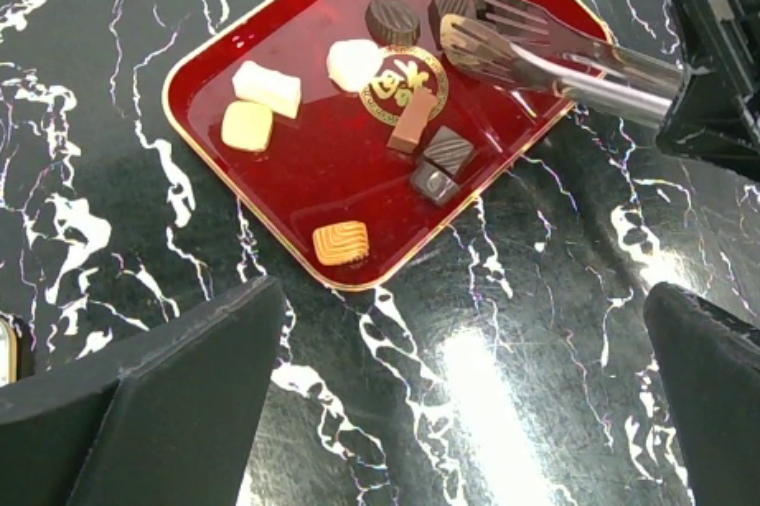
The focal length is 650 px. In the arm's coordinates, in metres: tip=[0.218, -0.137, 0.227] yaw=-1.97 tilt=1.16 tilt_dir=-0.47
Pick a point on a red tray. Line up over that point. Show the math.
Red tray: pixel (327, 168)
Spot straight below the gripper: (397, 359)
Offset right in the picture ≈ -0.046 m
Offset up in the picture ≈ 0.106 m
Picture right, in the arm's axes = (cos(yaw), sin(yaw)) = (cos(-1.97), sin(-1.97)) = (-0.389, -0.921)
Picture up, in the arm's axes = (-sin(yaw), cos(yaw)) = (0.921, -0.389)
Move = offset right × picture right + offset up × picture up = -0.046 × (-0.389, -0.921) + 0.106 × (0.921, -0.389) = (0.116, 0.001) m
Goal = tip + move = (0.218, -0.137) + (0.116, 0.001) = (0.334, -0.136) m
Length of the move = √(0.116² + 0.001²) = 0.116 m
Lined up already (within 0.02 m)? 0.116 ≥ 0.02, so no
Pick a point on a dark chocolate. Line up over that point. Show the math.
Dark chocolate: pixel (429, 180)
Spot straight below the gripper: (397, 359)
Offset right in the picture ≈ 0.011 m
Offset up in the picture ≈ 0.096 m
Picture right, in the arm's axes = (cos(yaw), sin(yaw)) = (cos(-1.97), sin(-1.97)) = (-0.389, -0.921)
Picture up, in the arm's axes = (-sin(yaw), cos(yaw)) = (0.921, -0.389)
Move = offset right × picture right + offset up × picture up = 0.011 × (-0.389, -0.921) + 0.096 × (0.921, -0.389) = (0.084, -0.047) m
Goal = tip + move = (0.218, -0.137) + (0.084, -0.047) = (0.302, -0.184) m
Length of the move = √(0.084² + (-0.047)²) = 0.096 m
Lined up already (within 0.02 m)? 0.096 ≥ 0.02, so no
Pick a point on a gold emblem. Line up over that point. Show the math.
Gold emblem: pixel (411, 68)
Spot straight below the gripper: (397, 359)
Offset right in the picture ≈ -0.001 m
Offset up in the picture ≈ 0.174 m
Picture right, in the arm's axes = (cos(yaw), sin(yaw)) = (cos(-1.97), sin(-1.97)) = (-0.389, -0.921)
Picture up, in the arm's axes = (-sin(yaw), cos(yaw)) = (0.921, -0.389)
Move = offset right × picture right + offset up × picture up = -0.001 × (-0.389, -0.921) + 0.174 × (0.921, -0.389) = (0.161, -0.067) m
Goal = tip + move = (0.218, -0.137) + (0.161, -0.067) = (0.379, -0.204) m
Length of the move = √(0.161² + (-0.067)²) = 0.174 m
Lined up already (within 0.02 m)? 0.174 ≥ 0.02, so no
